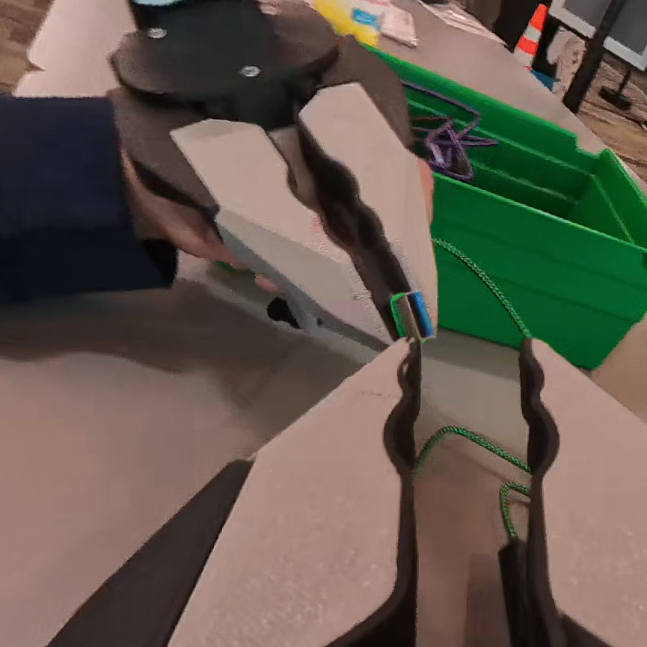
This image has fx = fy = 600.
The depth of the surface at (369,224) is 18.1 centimetres.
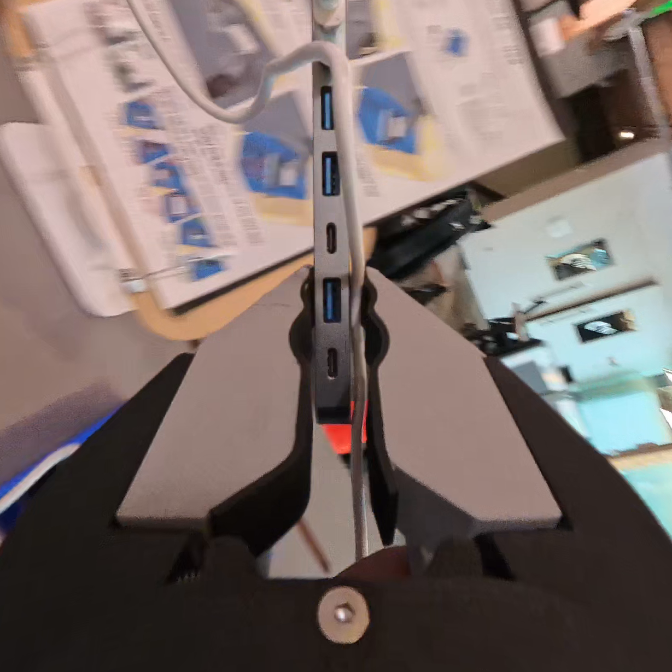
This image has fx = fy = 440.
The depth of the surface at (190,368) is 9.1 centimetres.
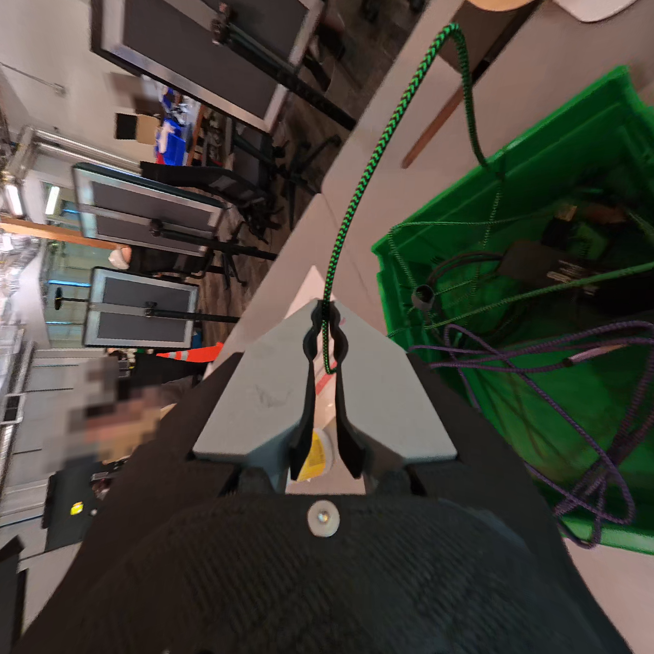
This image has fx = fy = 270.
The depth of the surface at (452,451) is 6.5 centimetres.
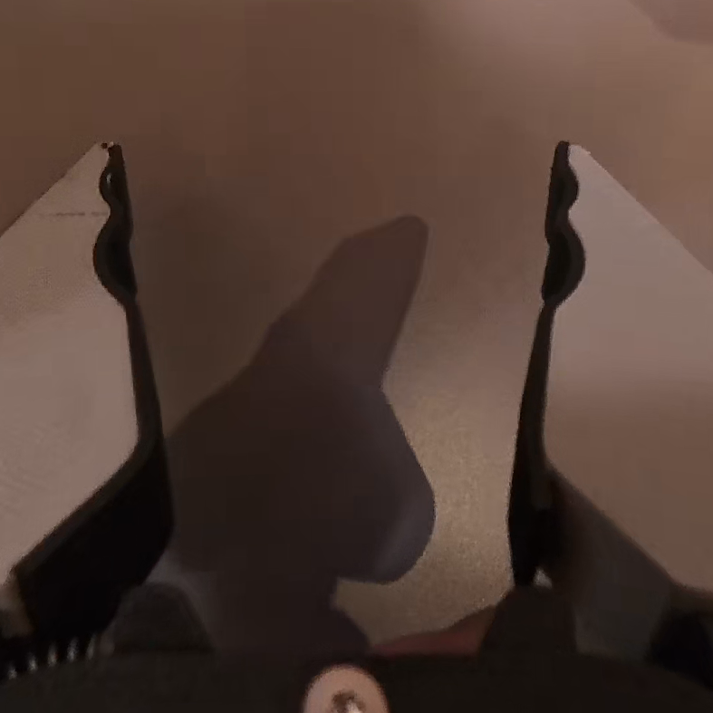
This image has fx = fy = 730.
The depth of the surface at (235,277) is 16.3 centimetres.
